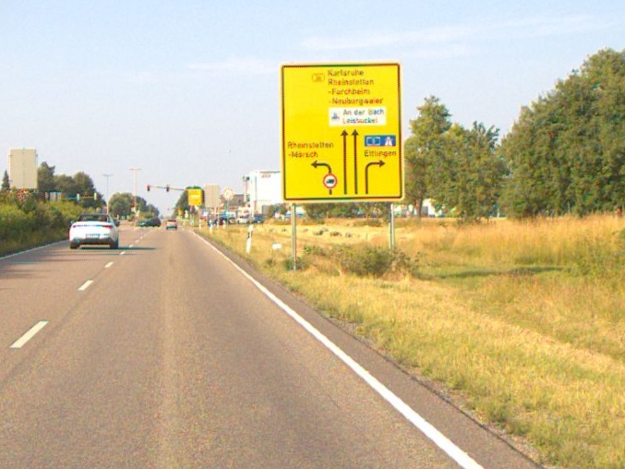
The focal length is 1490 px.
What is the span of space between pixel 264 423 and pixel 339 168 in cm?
2604

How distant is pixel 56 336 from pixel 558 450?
9.04m

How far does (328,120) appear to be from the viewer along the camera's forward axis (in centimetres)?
3666

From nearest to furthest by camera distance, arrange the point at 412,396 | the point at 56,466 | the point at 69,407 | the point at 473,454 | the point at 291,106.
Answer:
the point at 56,466, the point at 473,454, the point at 69,407, the point at 412,396, the point at 291,106

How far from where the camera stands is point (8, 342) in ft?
55.2

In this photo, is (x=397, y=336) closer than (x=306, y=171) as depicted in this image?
Yes

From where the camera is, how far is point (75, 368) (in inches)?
564

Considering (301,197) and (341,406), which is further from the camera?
(301,197)

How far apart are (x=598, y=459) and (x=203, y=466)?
8.47 feet

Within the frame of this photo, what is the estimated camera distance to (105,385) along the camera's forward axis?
12946 mm

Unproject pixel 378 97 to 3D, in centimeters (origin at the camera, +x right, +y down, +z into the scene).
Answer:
(160, -321, 3675)

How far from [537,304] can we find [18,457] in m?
17.5

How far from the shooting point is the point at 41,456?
30.7 feet

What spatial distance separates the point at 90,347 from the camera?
54.4 ft

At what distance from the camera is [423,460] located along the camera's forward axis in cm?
935

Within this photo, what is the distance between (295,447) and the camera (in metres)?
9.82

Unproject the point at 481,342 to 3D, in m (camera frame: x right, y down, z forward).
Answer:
(1.95, 1.19, 17.47)

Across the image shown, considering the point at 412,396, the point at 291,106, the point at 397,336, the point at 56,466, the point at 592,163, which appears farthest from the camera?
the point at 592,163

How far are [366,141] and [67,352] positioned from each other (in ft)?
70.7

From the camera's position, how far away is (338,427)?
1075 cm

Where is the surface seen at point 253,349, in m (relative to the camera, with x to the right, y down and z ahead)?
(-0.66, 1.22, 16.61)

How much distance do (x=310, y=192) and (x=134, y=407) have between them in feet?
82.9
